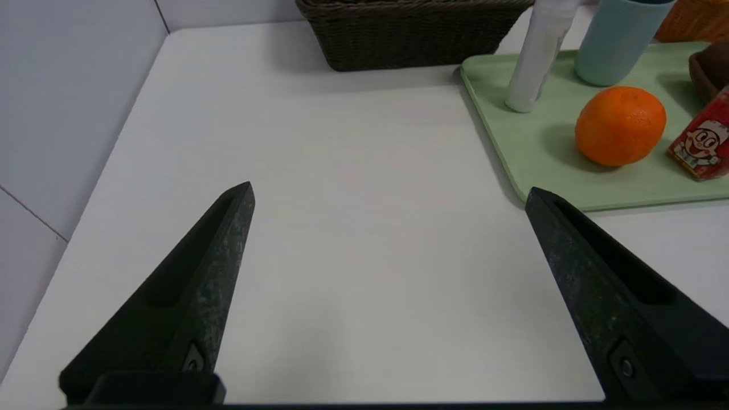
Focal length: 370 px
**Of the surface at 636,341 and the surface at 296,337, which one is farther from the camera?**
Probably the surface at 296,337.

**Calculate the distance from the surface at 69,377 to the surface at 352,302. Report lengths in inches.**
It comes to 9.5 inches.

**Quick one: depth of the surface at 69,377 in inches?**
Somewhere near 2.4 inches.

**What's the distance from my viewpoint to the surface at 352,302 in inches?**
The depth is 11.6 inches.

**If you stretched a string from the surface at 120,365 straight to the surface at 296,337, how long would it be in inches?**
Around 8.9 inches, point to point.

